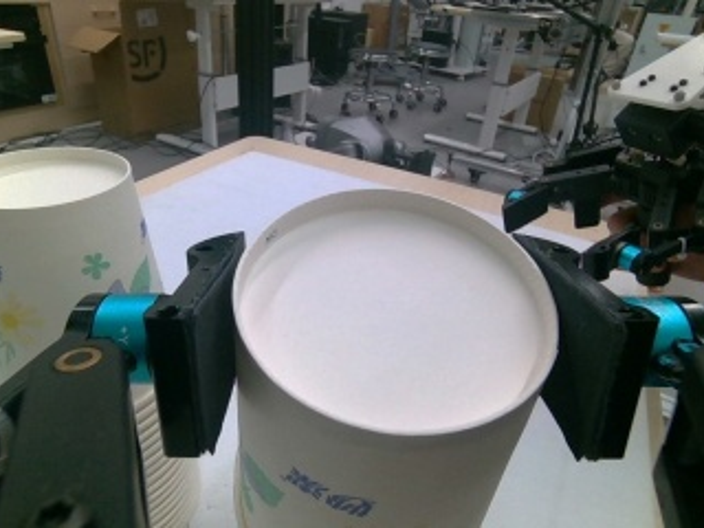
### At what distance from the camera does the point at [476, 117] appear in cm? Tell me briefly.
345 cm, roughly.

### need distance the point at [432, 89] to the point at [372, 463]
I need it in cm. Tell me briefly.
Looks like 416 cm.

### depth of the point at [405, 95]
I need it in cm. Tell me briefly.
I'd say 380 cm.

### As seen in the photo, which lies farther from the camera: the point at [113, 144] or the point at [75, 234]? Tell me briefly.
The point at [113, 144] sits farther back.

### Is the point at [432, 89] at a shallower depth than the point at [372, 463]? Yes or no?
no

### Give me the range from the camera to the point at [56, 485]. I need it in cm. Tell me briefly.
Roughly 5 cm from the viewpoint.

